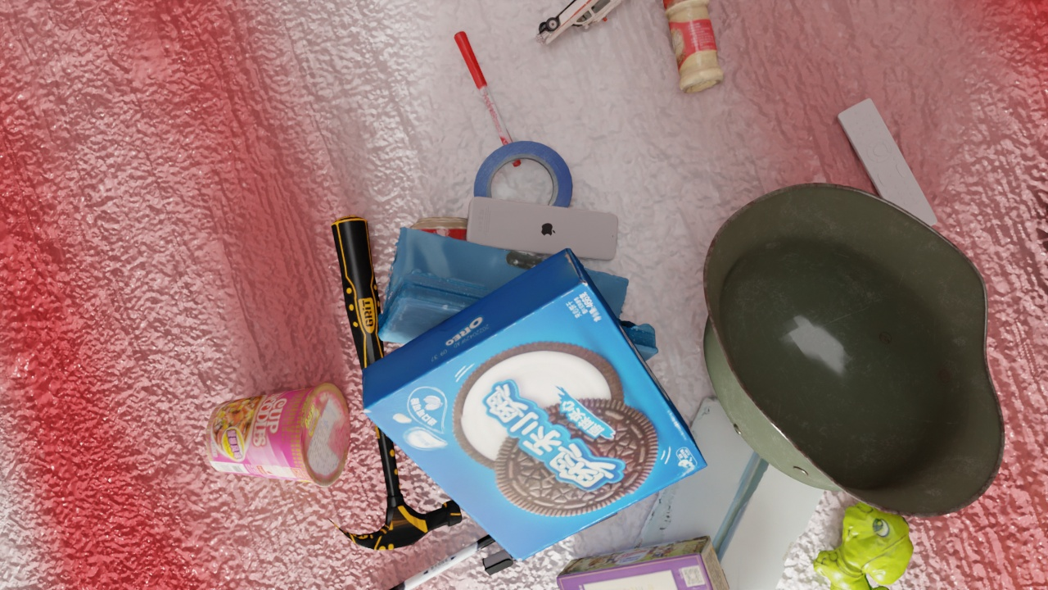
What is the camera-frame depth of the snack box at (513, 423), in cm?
62.0
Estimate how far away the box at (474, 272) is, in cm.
66.5
